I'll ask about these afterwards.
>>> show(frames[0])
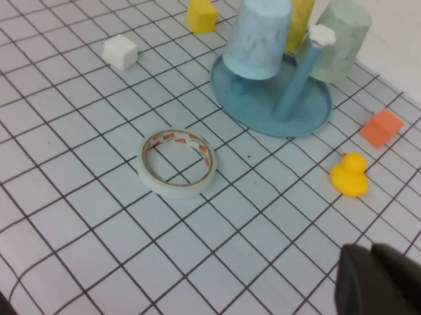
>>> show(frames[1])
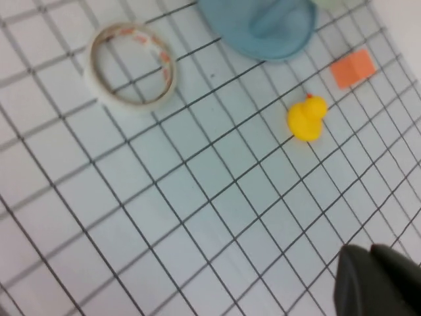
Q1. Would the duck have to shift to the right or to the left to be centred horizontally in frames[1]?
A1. Left

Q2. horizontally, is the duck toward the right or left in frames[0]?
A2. Right

